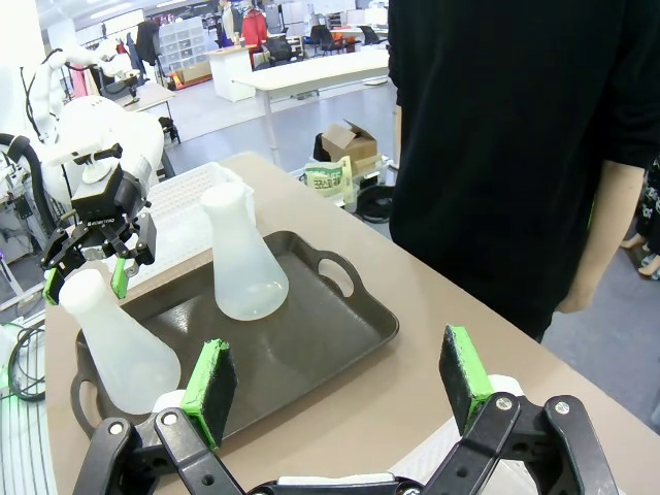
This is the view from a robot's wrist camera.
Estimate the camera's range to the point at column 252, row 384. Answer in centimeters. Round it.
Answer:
Approximately 41 cm.
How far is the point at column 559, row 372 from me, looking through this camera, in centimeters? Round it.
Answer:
Approximately 37 cm.
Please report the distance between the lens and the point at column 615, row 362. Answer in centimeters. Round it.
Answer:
Approximately 124 cm.
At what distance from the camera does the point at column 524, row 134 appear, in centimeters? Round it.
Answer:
Approximately 36 cm.
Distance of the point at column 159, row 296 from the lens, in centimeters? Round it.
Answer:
Approximately 52 cm.
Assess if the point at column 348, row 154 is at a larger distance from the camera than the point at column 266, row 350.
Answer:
Yes.
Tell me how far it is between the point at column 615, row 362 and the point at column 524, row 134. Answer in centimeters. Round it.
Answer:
Approximately 146 cm.
